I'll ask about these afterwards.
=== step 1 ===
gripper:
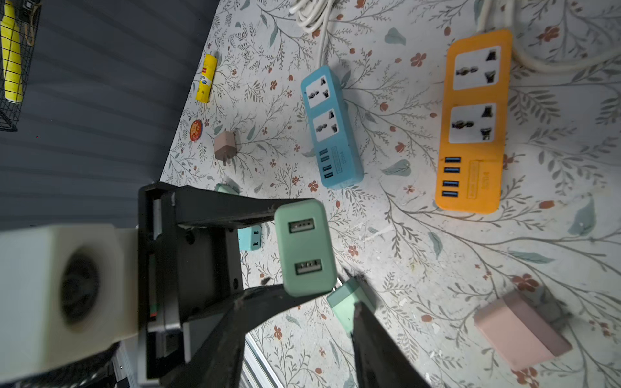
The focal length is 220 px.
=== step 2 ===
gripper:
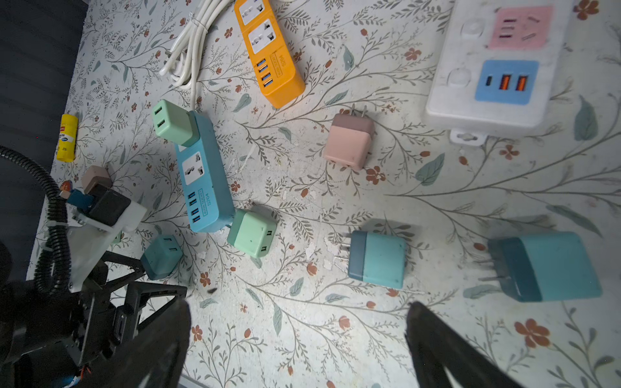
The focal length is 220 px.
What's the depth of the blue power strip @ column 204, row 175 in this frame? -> 28.1cm from the camera.
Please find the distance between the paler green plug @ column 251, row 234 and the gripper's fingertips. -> Roughly 15.9cm.
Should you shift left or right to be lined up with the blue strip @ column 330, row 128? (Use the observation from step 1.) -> The blue strip @ column 330, row 128? right.
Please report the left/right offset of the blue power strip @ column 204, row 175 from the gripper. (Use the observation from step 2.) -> That's 11.9cm left.
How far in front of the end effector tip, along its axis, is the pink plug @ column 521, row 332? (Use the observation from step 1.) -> Approximately 4.6cm.
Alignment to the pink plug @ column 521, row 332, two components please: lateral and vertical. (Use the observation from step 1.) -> Approximately 18.4cm right and 9.1cm down.
